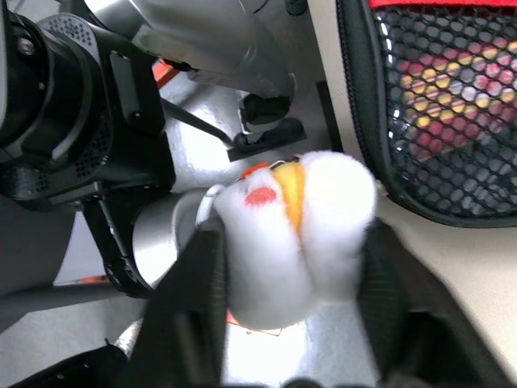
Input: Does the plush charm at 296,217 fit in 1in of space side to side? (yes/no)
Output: no
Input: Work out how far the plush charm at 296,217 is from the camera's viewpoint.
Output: approx. 3in
